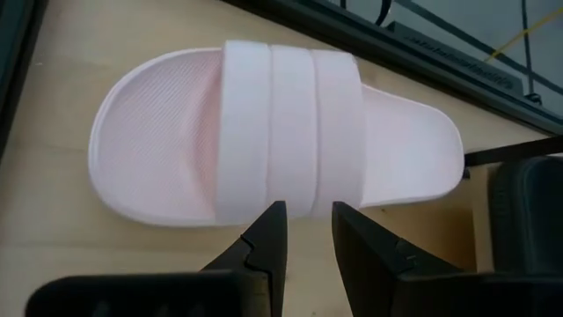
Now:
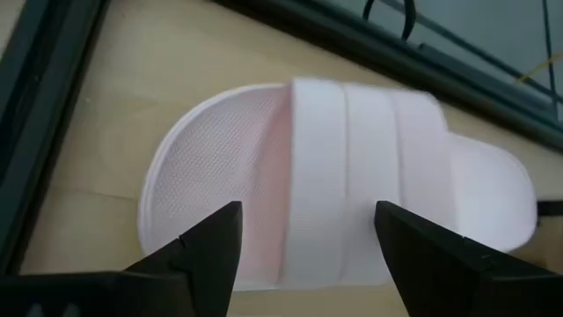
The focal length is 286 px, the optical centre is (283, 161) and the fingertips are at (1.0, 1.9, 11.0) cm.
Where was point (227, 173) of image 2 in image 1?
[170, 128]
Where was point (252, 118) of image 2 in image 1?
[193, 78]
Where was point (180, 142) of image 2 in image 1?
[121, 100]
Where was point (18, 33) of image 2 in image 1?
out of view
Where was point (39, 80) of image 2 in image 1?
out of view
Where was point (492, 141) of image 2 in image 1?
[431, 103]
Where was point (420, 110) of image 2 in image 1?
[339, 68]
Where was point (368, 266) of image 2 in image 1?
[290, 205]
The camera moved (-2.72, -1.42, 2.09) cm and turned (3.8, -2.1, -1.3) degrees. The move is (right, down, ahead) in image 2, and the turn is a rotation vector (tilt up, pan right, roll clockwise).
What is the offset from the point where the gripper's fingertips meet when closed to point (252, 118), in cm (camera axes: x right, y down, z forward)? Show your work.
Same point in image 1: (193, 78)
Lens distortion: small
Without the rotation = (193, 78) rotated by (-3.8, 2.1, 1.3) degrees = (207, 97)
Disparity in x = 207 − 252 = -45 px
Pixels from centre = 207 − 283 = -76 px
Depth = (focal length × move right − pixels from centre × move ahead) / disparity = (286 × (-2.72) − (-76) × 2.09) / (-45) = (-777.92 − (-158.84)) / (-45) = -619.08 / (-45) = 13.8 cm
Right of the camera = (x − centre x) × depth / focal length = (252 − 283) × 13.8 / 286 = -1.5 cm
Down from the camera = (y − centre y) × depth / focal length = (118 − 161) × 13.8 / 286 = -2.1 cm
From the fingertips = (right, down, depth) − fingertips = (-1.5, -2.1, 13.8) − (1.0, 1.9, 11.0) = (-2.5, -4.0, 2.8) cm
Would closing now pinch that exact spot? no
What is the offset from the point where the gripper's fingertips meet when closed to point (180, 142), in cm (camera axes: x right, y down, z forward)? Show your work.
Same point in image 1: (121, 100)
Lens distortion: small
Without the rotation = (121, 100) rotated by (-3.8, 2.1, 1.3) degrees = (138, 117)
Disparity in x = 138 − 180 = -42 px
Pixels from centre = 138 − 283 = -145 px
Depth = (focal length × move right − pixels from centre × move ahead) / disparity = (286 × (-2.72) − (-145) × 2.09) / (-42) = (-777.92 − (-303.05)) / (-42) = -474.87 / (-42) = 11.3 cm
Right of the camera = (x − centre x) × depth / focal length = (180 − 283) × 11.3 / 286 = -4.1 cm
Down from the camera = (y − centre y) × depth / focal length = (142 − 161) × 11.3 / 286 = -0.8 cm
From the fingertips = (right, down, depth) − fingertips = (-4.1, -0.8, 11.3) − (1.0, 1.9, 11.0) = (-5.1, -2.7, 0.3) cm
Would closing now pinch that exact spot? no
